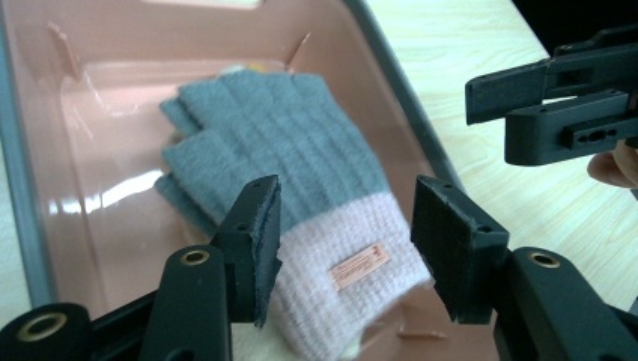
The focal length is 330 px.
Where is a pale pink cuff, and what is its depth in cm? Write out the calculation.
Location: (354, 263)
Opposite edges: (314, 217), (367, 324)
Apparent size = √((367 − 314)² + (324 − 217)²) = 119 px
Actual size ≈ 5.3 cm
Depth = focal length × actual size / apparent size = 330 × 5.3 / 119 = 14.7 cm
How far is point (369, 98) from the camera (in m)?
0.231
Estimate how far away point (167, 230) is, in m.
0.195
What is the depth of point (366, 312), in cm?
14.1
